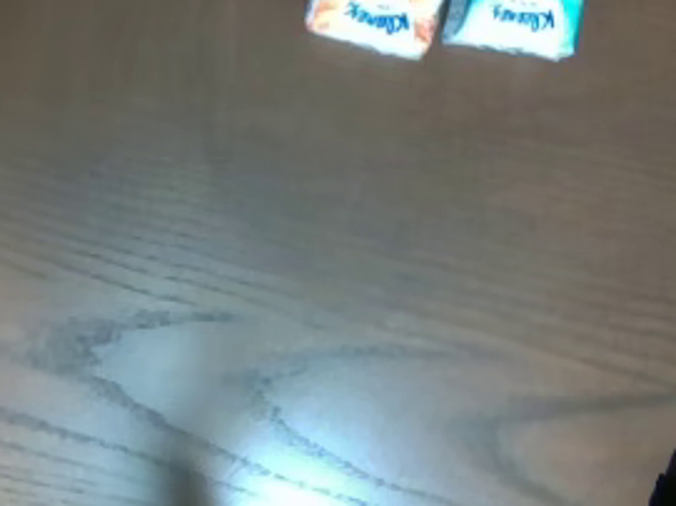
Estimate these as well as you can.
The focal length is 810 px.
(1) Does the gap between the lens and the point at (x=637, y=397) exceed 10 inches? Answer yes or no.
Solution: Yes
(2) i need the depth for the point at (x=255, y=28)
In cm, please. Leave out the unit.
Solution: 36.2
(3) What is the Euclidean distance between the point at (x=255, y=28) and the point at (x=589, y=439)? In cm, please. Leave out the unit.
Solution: 25.1
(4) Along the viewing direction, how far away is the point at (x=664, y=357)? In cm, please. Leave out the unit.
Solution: 40.0
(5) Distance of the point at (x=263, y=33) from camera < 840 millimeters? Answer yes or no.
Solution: Yes
